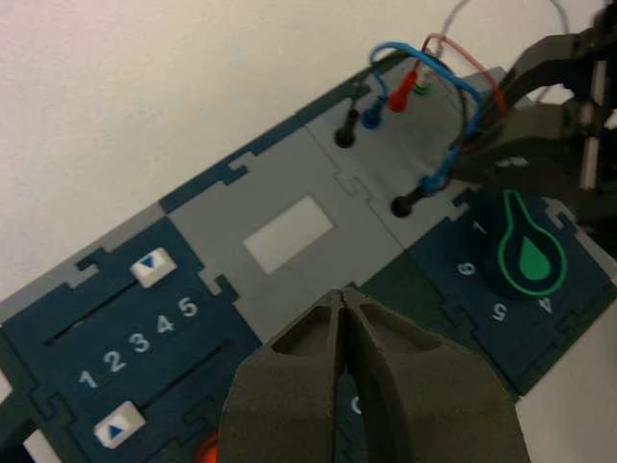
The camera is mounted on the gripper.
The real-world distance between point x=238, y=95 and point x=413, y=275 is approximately 16 centimeters.
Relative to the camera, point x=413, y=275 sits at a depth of 25 centimeters.
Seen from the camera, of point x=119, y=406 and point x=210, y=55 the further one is point x=210, y=55.
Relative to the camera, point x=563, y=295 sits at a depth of 26 centimeters.
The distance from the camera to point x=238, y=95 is 27 centimeters.
